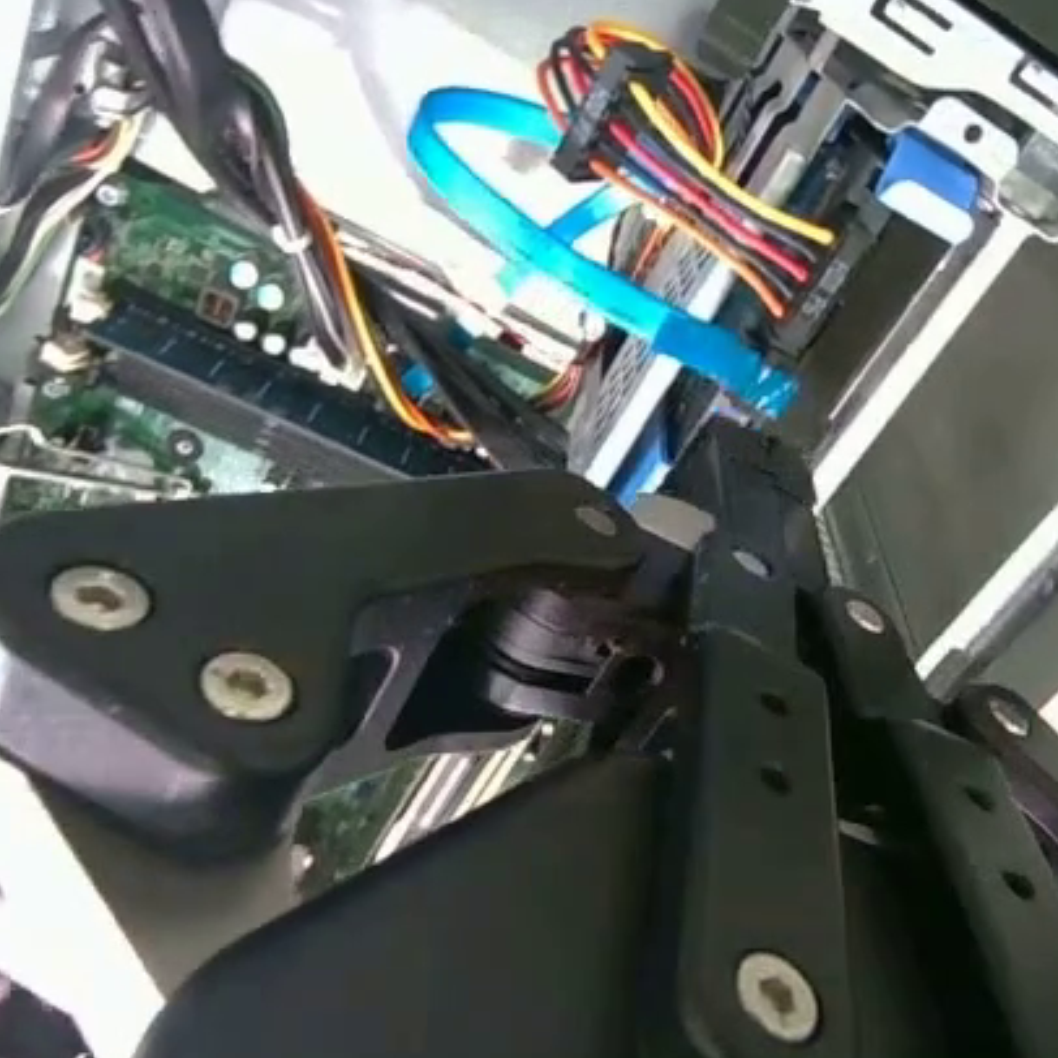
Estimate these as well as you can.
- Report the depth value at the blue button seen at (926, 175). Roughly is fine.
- 0.17 meters
